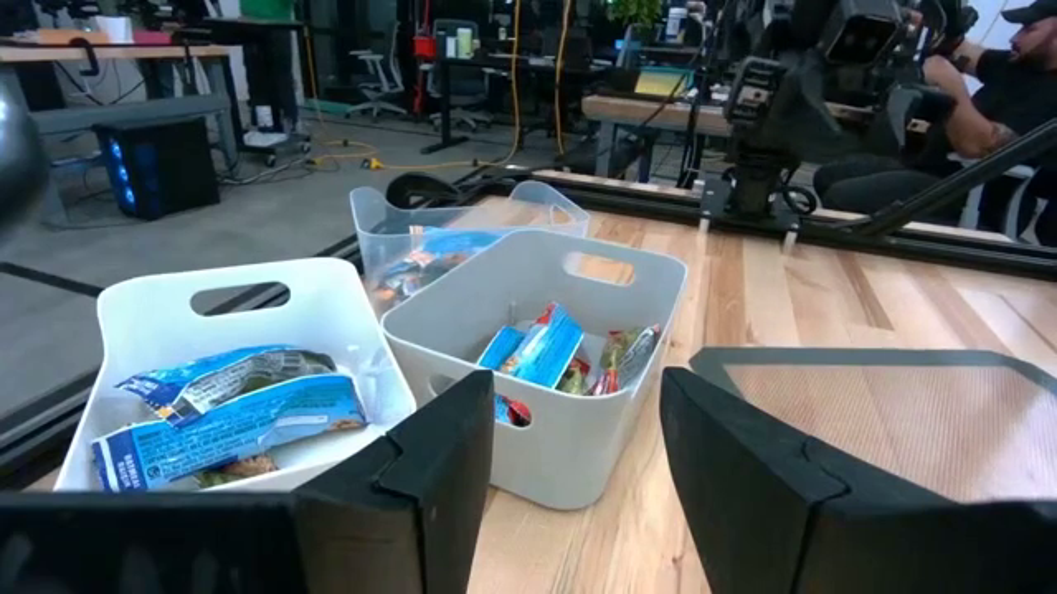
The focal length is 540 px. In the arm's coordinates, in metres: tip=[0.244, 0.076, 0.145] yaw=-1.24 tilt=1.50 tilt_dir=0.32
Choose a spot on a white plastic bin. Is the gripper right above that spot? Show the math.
White plastic bin: at (322, 314)
Going straight down, the gripper lands: below the image
Offset right in the image ≈ -0.147 m
Offset up in the image ≈ 0.236 m
Image right, in the arm's axes = (cos(yaw), sin(yaw)) = (cos(-1.24), sin(-1.24)) = (0.325, -0.946)
Image up, in the arm's axes = (-sin(yaw), cos(yaw)) = (0.946, 0.325)
Move = offset right * image right + offset up * image up = -0.147 * (0.325, -0.946) + 0.236 * (0.946, 0.325) = (0.175, 0.216) m
Goal = tip + move = (0.244, 0.076) + (0.175, 0.216) = (0.419, 0.292) m
Length of the move = sqrt(0.175^2 + 0.216^2) = 0.278 m
Lined up (within 0.02 m)? 0.278 >= 0.02, so no
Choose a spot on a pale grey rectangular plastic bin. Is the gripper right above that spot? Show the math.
Pale grey rectangular plastic bin: at (611, 419)
Going straight down, the gripper lands: below the image
Offset right in the image ≈ 0.032 m
Offset up in the image ≈ 0.113 m
Image right, in the arm's axes = (cos(yaw), sin(yaw)) = (cos(-1.24), sin(-1.24)) = (0.325, -0.946)
Image up, in the arm's axes = (-sin(yaw), cos(yaw)) = (0.946, 0.325)
Move = offset right * image right + offset up * image up = 0.032 * (0.325, -0.946) + 0.113 * (0.946, 0.325) = (0.117, 0.006) m
Goal = tip + move = (0.244, 0.076) + (0.117, 0.006) = (0.361, 0.082) m
Length of the move = sqrt(0.117^2 + 0.006^2) = 0.117 m
Lined up (within 0.02 m)? 0.117 >= 0.02, so no
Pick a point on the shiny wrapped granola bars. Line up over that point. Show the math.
Shiny wrapped granola bars: at (537, 350)
Going straight down, the gripper lands: below the image
Offset right in the image ≈ -0.001 m
Offset up in the image ≈ 0.217 m
Image right, in the arm's axes = (cos(yaw), sin(yaw)) = (cos(-1.24), sin(-1.24)) = (0.325, -0.946)
Image up, in the arm's axes = (-sin(yaw), cos(yaw)) = (0.946, 0.325)
Move = offset right * image right + offset up * image up = -0.001 * (0.325, -0.946) + 0.217 * (0.946, 0.325) = (0.205, 0.071) m
Goal = tip + move = (0.244, 0.076) + (0.205, 0.071) = (0.449, 0.147) m
Length of the move = sqrt(0.205^2 + 0.071^2) = 0.217 m
Lined up before moving (within 0.02 m)? 0.217 >= 0.02, so no
